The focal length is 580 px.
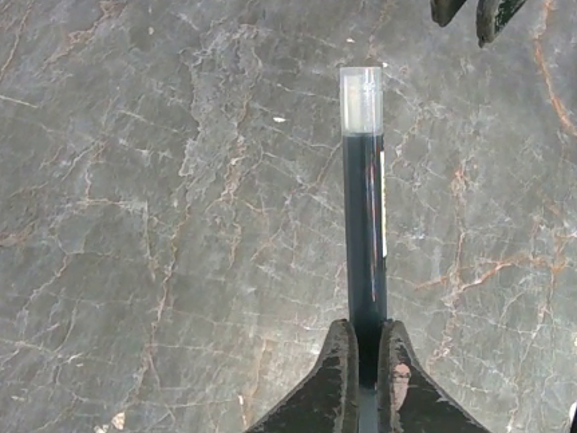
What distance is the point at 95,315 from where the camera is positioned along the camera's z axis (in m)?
0.252

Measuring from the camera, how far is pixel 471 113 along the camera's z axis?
0.349 meters

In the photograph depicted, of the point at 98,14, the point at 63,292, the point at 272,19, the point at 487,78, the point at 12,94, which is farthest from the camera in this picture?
the point at 487,78

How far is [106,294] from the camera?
25.5 cm

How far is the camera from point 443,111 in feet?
1.127

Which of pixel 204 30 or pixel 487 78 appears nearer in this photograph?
pixel 204 30

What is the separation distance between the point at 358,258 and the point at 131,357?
0.488ft

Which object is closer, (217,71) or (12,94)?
(12,94)

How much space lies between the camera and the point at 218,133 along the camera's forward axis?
0.972 feet

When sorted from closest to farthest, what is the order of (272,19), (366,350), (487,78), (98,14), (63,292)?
1. (366,350)
2. (63,292)
3. (98,14)
4. (272,19)
5. (487,78)

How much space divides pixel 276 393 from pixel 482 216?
0.157 metres

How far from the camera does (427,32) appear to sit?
361 millimetres

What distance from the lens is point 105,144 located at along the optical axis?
0.914 feet

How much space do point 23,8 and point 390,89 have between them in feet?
0.607

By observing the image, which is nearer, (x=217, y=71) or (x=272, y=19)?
(x=217, y=71)

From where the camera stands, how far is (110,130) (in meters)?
0.282

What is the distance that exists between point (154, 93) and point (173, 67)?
18 millimetres

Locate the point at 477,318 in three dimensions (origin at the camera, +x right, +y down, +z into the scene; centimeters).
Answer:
(10.3, 5.5, 30.1)

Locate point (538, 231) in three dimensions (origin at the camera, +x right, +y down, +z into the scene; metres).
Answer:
(0.152, 0.009, 0.334)

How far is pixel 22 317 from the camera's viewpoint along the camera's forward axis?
0.244 m

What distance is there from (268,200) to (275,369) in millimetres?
82

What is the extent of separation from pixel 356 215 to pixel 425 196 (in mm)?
196

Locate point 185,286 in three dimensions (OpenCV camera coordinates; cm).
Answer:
(-4.5, 3.1, 26.5)
